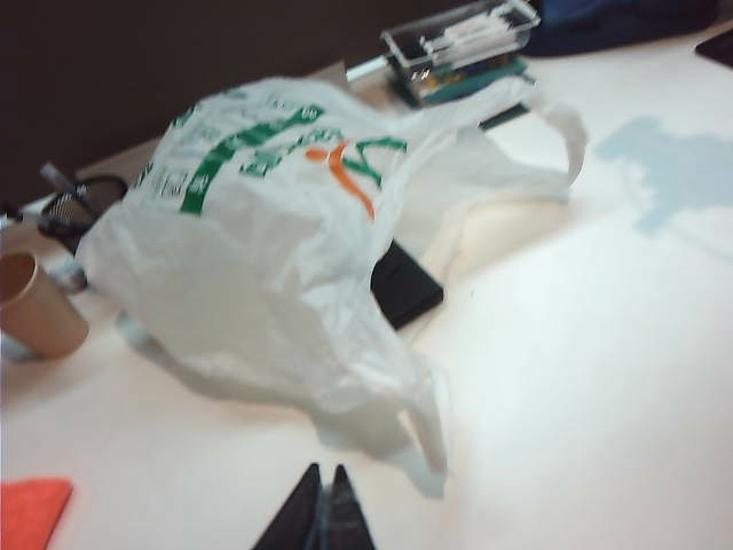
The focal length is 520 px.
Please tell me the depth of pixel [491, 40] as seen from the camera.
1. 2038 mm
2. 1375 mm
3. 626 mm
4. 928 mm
3. 626 mm

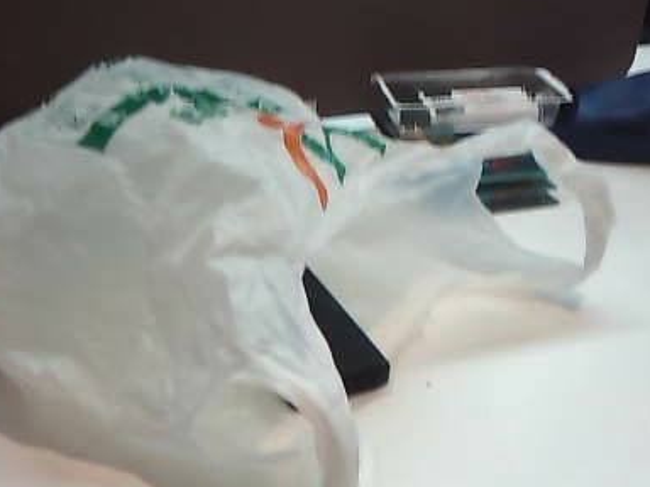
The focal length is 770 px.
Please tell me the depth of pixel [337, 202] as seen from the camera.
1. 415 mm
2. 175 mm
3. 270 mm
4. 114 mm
1. 415 mm

